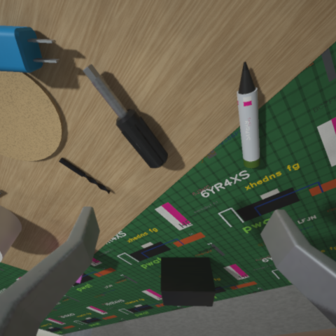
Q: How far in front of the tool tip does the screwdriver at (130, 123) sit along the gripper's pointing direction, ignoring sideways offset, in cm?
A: 9.1
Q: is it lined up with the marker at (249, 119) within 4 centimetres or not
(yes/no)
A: No
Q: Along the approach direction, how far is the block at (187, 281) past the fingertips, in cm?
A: 6.6
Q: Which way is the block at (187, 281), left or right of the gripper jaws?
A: right
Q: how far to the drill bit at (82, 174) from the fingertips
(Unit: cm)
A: 15.9
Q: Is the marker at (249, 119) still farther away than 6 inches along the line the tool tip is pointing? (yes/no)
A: No
